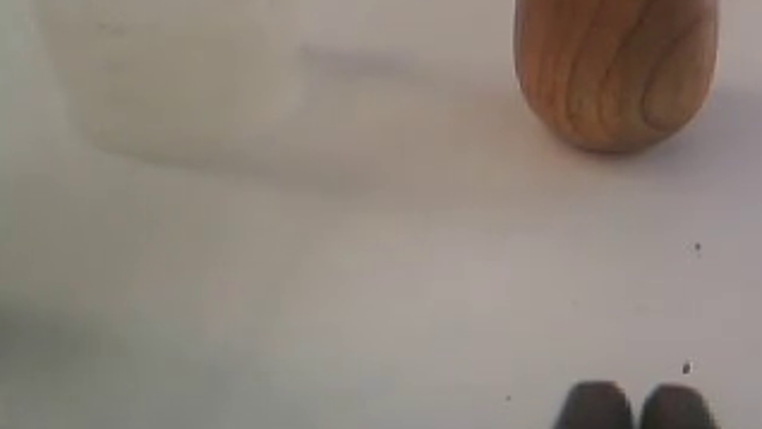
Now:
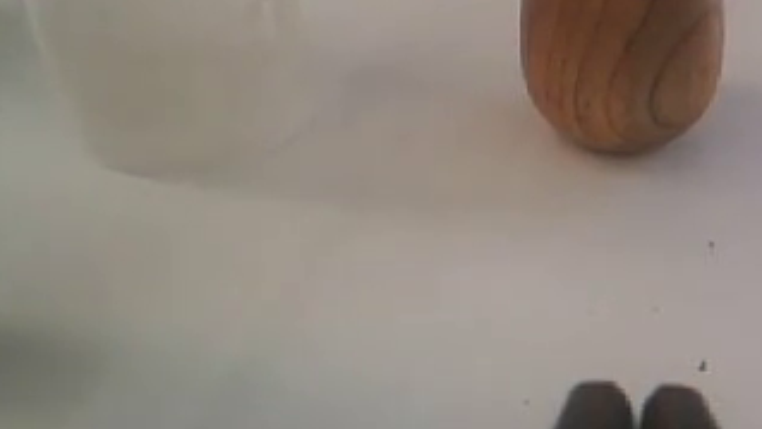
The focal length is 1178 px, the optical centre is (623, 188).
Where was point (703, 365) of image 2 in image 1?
[687, 366]
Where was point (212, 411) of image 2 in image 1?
[192, 396]
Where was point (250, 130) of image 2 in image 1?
[239, 115]
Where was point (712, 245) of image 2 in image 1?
[700, 248]
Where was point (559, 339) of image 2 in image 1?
[544, 336]
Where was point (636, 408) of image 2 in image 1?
on the gripper
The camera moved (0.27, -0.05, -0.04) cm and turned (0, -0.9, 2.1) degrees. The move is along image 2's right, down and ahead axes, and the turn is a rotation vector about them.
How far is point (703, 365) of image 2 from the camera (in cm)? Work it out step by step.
Same point in image 1: (687, 366)
Lens distortion: small
Without the rotation = (687, 366) rotated by (0, 0.9, -2.1) degrees = (712, 363)
Disparity in x = 712 - 703 = 9 px, too small to triangulate
Estimated depth: about 35.5 cm
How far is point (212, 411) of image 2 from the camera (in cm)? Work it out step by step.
Same point in image 1: (192, 396)
Lens distortion: small
Without the rotation = (192, 396) rotated by (0, 0.9, -2.1) degrees = (221, 410)
Disparity in x = 221 - 212 = 9 px, too small to triangulate
Estimated depth: about 33.8 cm
